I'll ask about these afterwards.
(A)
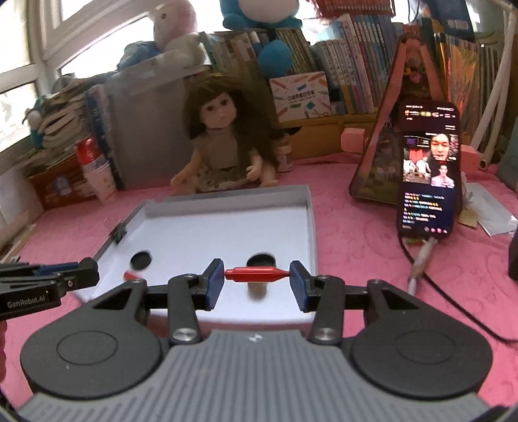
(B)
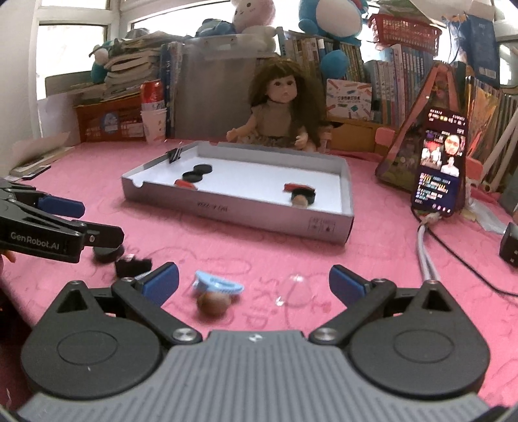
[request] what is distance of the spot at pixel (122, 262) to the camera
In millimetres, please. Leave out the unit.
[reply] 181
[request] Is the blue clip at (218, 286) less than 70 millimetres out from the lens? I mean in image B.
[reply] No
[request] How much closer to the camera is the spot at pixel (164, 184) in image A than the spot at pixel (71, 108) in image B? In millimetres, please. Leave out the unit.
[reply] 89
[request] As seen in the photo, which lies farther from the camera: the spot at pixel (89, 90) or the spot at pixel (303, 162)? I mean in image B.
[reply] spot at pixel (89, 90)
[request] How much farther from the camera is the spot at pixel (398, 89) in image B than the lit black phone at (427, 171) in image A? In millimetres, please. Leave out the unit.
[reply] 255
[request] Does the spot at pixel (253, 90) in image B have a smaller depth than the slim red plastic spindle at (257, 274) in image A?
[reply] No
